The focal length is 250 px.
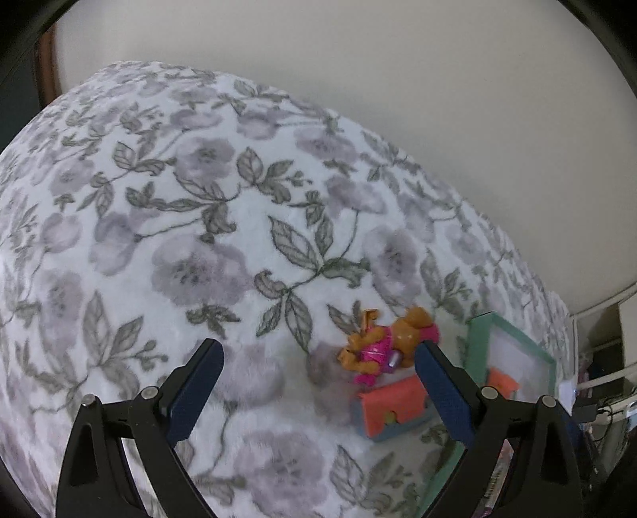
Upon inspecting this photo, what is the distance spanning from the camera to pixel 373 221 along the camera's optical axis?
0.761 ft

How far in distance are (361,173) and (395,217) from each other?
0.210 ft

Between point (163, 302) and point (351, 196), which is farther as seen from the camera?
point (351, 196)

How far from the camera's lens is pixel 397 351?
161mm

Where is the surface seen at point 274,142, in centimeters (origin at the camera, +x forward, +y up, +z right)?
(23.8, 14.4, -4.7)

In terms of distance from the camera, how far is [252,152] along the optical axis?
224 mm

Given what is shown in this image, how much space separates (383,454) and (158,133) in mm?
383

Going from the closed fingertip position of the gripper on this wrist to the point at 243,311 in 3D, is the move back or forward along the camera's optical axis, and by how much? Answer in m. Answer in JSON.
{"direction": "forward", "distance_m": 0.034}

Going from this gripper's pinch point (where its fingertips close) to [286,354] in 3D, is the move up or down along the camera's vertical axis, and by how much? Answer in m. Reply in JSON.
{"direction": "down", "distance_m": 0.021}

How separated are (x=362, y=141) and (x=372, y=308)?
22.2 cm

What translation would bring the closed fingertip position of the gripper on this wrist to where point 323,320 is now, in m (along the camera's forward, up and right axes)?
(0.050, 0.000, 0.005)

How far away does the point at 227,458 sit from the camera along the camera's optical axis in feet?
0.396

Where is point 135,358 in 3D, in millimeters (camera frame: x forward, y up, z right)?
(126, -57, -125)

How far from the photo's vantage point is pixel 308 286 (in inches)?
7.37

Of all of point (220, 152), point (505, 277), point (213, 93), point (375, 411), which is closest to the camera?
point (375, 411)

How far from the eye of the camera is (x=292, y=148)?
0.242m

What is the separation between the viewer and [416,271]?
0.226m

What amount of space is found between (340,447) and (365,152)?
31.2 centimetres

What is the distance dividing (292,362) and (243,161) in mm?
189

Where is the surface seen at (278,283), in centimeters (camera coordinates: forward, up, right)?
(18.1, -0.7, -2.9)

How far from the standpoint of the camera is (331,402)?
15.8cm

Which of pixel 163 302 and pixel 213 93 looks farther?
pixel 213 93

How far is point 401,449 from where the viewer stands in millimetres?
155

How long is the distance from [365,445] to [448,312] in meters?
0.149

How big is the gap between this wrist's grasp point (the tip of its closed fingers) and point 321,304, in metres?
0.055

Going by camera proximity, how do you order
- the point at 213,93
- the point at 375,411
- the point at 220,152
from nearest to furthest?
the point at 375,411
the point at 220,152
the point at 213,93

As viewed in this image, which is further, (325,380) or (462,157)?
(462,157)
